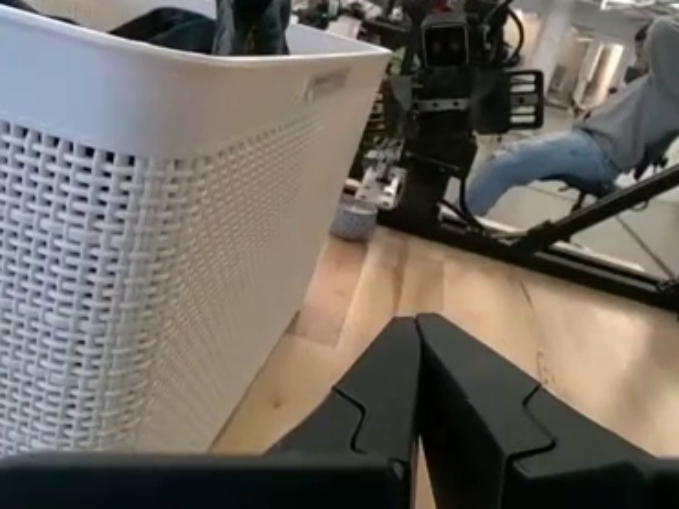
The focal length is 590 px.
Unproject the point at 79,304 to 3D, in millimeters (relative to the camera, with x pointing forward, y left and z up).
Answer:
(164, 70, -14)

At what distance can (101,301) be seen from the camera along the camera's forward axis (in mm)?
164

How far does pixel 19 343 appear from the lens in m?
0.171

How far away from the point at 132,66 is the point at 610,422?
451 mm

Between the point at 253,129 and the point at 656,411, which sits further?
the point at 656,411

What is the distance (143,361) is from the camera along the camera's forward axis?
0.589 ft

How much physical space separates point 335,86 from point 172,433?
0.539 feet

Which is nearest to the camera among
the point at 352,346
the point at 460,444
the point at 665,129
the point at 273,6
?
the point at 460,444

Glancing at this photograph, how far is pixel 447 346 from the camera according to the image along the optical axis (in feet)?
0.292

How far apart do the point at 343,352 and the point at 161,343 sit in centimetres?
28.1

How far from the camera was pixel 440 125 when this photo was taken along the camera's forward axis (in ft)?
1.987

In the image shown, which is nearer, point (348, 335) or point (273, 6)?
point (273, 6)

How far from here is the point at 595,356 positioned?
0.560 m

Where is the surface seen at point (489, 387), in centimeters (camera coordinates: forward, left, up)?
(7.4, -1.9, -1.7)

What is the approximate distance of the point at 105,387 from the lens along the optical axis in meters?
0.176

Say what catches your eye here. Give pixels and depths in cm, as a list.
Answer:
- person [606,119]: 72.8 cm

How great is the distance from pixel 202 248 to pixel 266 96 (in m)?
0.051

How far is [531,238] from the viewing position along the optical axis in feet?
2.500
